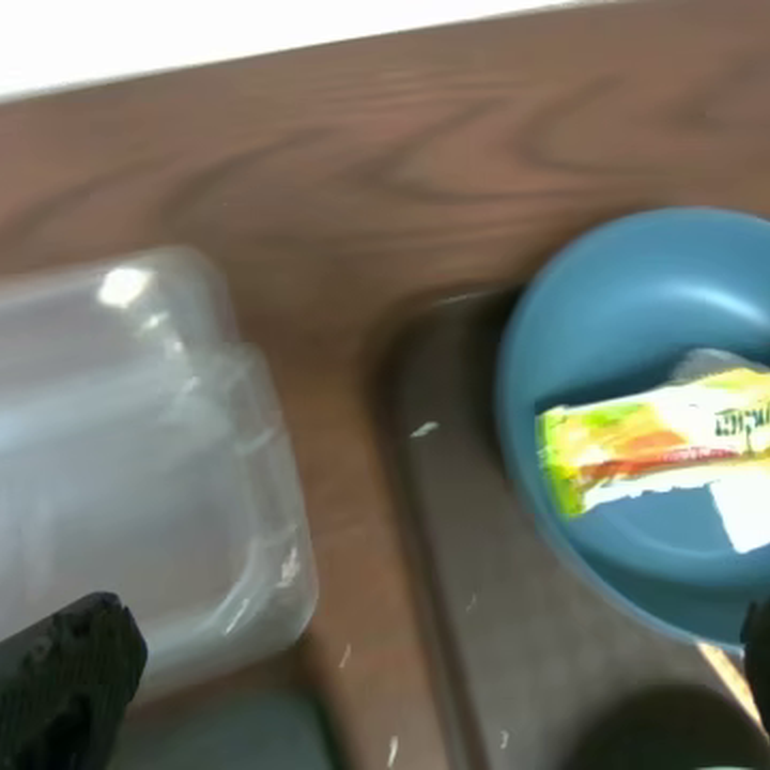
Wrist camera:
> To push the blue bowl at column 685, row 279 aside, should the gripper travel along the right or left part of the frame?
Right
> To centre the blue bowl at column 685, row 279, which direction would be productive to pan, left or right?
Right
